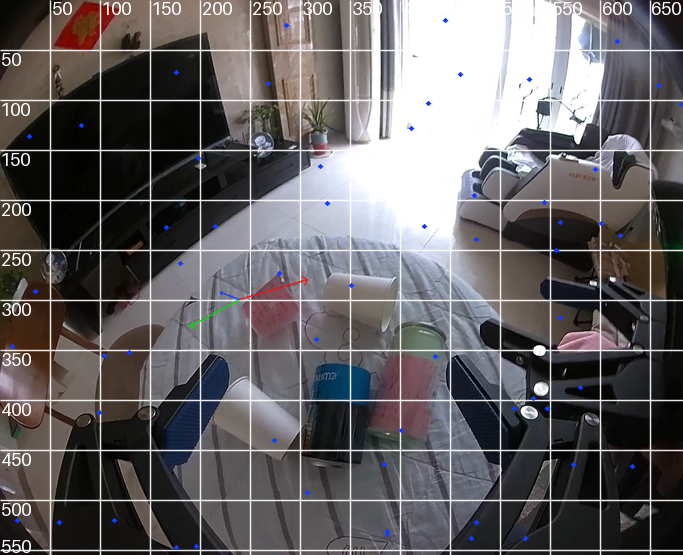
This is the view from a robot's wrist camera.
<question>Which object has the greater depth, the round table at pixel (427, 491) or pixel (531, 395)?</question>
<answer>the round table at pixel (427, 491)</answer>
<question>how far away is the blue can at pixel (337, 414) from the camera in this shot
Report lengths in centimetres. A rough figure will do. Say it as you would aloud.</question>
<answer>twenty-four centimetres</answer>
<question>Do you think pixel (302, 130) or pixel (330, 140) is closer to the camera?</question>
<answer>pixel (302, 130)</answer>
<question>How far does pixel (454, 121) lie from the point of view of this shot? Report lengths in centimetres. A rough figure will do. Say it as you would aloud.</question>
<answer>two hundred thirty-one centimetres</answer>
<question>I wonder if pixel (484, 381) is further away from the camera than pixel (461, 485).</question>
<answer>no</answer>
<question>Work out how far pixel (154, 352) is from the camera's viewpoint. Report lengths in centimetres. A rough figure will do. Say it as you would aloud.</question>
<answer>thirty-four centimetres</answer>
